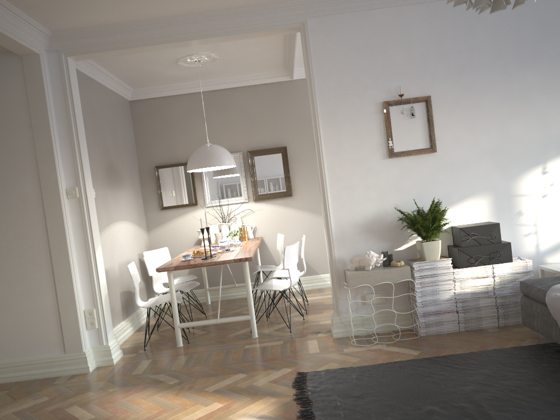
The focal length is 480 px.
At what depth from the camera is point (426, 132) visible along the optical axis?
403 centimetres

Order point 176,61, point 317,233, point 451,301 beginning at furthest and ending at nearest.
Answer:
1. point 317,233
2. point 176,61
3. point 451,301

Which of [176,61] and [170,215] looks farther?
[170,215]

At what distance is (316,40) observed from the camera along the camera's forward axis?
4.00 m

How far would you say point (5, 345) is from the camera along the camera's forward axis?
401cm

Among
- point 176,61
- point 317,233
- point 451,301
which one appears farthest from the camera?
point 317,233

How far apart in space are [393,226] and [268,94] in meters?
2.85

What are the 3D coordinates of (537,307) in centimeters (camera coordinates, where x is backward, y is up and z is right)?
(-329, -61, 175)

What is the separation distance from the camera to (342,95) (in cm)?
402

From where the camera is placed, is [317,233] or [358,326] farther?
[317,233]

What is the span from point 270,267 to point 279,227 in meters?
0.58

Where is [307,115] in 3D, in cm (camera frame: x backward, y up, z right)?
(-614, 129, 34)

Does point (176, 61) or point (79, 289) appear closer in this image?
point (79, 289)

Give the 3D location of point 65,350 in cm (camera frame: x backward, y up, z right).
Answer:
(-400, -109, -177)

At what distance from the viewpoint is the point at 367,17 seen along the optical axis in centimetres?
399

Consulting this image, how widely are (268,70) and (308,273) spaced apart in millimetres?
2595

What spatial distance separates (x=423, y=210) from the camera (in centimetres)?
393

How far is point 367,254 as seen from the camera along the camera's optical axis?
151 inches

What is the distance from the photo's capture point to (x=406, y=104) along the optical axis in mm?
4019

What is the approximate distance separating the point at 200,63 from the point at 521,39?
314 centimetres

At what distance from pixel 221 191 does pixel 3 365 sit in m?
3.09

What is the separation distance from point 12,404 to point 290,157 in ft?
13.1

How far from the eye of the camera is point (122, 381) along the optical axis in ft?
12.1
